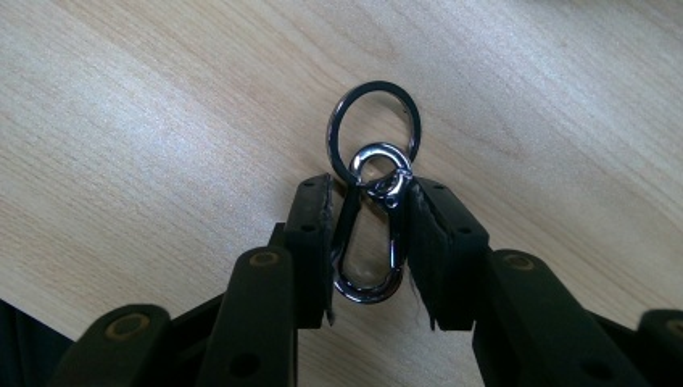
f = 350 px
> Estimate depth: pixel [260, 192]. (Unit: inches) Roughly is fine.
I'd say 4 inches.
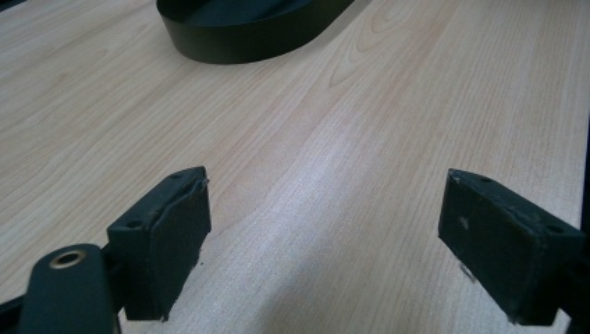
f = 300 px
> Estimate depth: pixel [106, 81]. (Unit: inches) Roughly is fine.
I'd say 10 inches.
